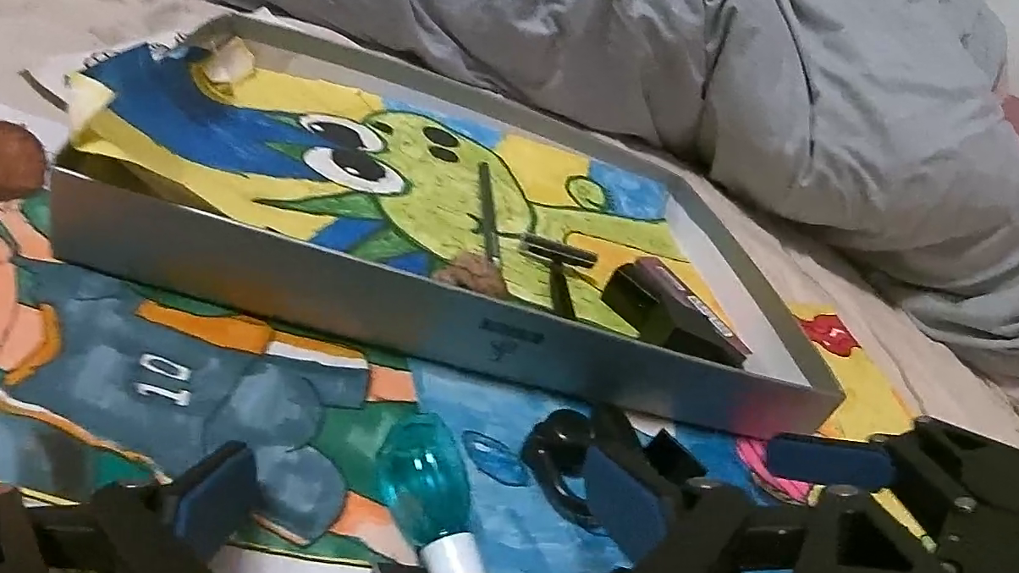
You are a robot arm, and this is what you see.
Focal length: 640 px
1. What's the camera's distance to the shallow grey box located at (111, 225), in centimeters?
19.0 cm
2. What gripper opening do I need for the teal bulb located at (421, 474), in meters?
0.024 m
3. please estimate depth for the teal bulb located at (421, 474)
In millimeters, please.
164 mm
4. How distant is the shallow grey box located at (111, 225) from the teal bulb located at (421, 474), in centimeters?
12.7 cm
